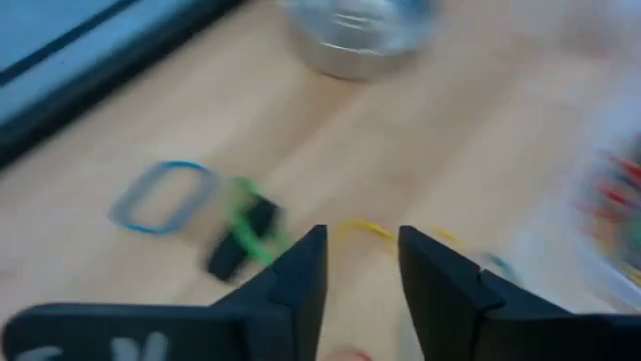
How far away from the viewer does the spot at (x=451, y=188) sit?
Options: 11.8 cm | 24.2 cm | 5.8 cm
24.2 cm
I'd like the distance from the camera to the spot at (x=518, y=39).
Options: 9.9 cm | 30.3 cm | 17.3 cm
30.3 cm
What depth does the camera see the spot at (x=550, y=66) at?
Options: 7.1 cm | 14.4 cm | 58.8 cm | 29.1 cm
29.1 cm
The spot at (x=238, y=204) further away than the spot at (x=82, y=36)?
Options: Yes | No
No
